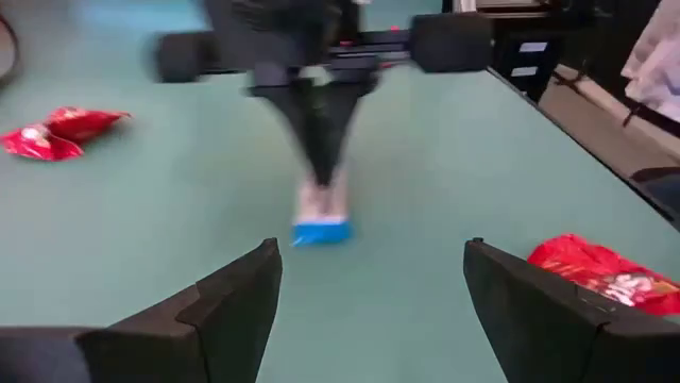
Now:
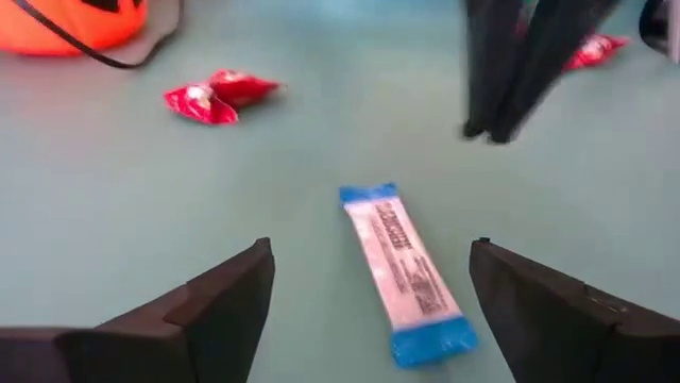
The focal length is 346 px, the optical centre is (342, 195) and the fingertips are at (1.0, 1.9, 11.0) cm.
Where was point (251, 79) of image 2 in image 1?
[94, 113]
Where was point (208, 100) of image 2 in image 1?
[45, 139]
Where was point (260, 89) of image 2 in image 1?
[104, 122]
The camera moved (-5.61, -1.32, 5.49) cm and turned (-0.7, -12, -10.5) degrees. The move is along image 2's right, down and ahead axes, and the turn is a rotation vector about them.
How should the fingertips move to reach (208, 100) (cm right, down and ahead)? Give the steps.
In image 1: (45, 139)
Lens distortion: too large to triangulate
Estimated depth ≈ 22.5 cm
Right of the camera = (x − centre x) × depth / focal length = (208 − 342) × 22.5 / 346 = -8.7 cm
Down from the camera = (y − centre y) × depth / focal length = (100 − 195) × 22.5 / 346 = -6.2 cm
Offset = (right, down, depth) − fingertips = (-8.7, -6.2, 22.5) − (1.0, 1.9, 11.0) = (-9.7, -8.1, 11.5) cm
Between the fingers? no
